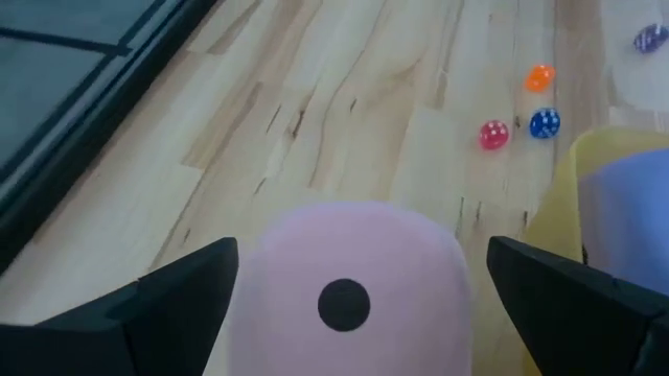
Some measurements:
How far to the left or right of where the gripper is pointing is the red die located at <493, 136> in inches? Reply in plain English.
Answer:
That's 4 inches to the right.
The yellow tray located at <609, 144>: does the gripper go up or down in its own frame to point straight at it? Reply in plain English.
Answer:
In the gripper's frame, pointing straight at the yellow tray located at <609, 144> requires the gripper to move up.
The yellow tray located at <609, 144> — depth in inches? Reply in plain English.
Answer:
Around 6 inches.
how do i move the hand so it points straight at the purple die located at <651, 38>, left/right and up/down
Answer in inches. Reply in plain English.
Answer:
9 inches to the right and 3 inches up, then it's aligned.
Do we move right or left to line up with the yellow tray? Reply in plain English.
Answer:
Right, no doubt.
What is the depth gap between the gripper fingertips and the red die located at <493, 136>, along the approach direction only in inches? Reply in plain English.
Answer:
5 inches more.
